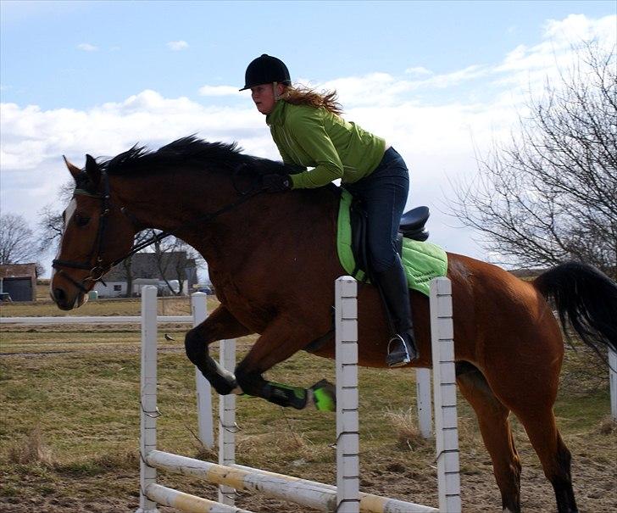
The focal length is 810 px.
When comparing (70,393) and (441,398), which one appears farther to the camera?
(70,393)

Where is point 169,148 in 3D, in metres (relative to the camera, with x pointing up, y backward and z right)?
(0.67, -5.08, -0.86)

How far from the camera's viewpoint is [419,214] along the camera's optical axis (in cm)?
535

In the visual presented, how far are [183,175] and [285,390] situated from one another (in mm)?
1458

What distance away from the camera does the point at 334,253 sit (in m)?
4.75

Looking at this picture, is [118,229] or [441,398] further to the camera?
[118,229]

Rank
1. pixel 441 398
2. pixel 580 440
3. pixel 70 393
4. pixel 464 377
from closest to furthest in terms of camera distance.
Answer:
pixel 441 398, pixel 464 377, pixel 580 440, pixel 70 393

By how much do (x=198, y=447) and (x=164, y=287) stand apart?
56.6m

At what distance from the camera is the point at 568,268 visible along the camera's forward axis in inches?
231

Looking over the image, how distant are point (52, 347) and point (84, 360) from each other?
1.57m

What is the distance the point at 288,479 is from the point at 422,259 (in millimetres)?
1592

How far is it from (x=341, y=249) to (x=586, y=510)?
9.91 ft

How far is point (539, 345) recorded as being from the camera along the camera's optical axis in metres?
5.30

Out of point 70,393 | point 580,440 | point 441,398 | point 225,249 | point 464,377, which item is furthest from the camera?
point 70,393

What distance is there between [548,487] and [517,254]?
7.22 metres

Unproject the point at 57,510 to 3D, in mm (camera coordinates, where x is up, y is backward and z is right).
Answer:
(-1872, -5988, -1850)

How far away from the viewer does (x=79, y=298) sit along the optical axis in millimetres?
4680

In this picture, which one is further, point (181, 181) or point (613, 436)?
point (613, 436)

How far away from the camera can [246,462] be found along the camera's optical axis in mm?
7727

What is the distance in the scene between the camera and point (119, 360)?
40.7 ft

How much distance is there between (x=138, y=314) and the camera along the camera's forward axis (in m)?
25.5

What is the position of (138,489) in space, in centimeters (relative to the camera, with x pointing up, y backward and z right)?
(-191, -667, -139)

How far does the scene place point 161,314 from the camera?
937 inches
